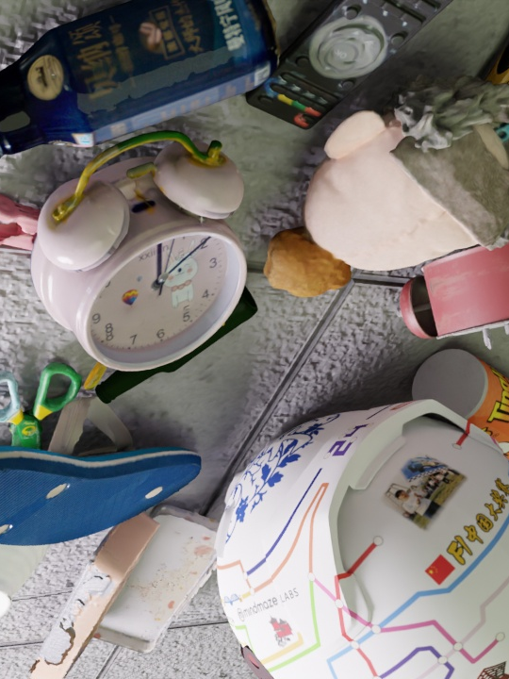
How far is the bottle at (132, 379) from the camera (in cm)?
57.1
